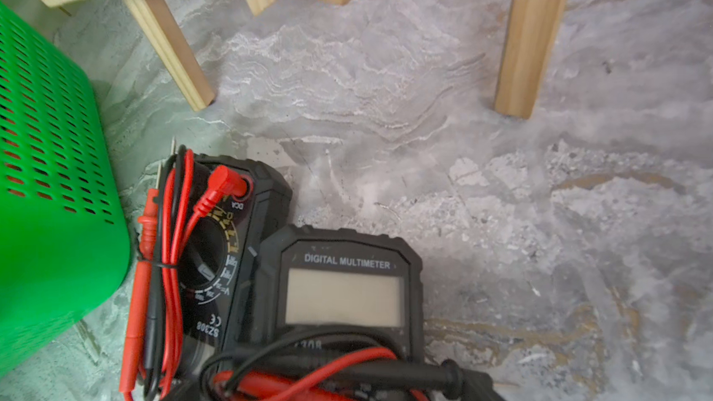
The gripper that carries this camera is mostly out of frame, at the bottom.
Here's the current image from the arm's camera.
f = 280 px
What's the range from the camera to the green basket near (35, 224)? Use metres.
About 0.142 metres from the camera.
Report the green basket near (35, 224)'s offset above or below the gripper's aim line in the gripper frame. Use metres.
The gripper should go 0.030 metres up.
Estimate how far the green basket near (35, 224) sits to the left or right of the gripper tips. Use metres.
0.151 metres to the left or so.
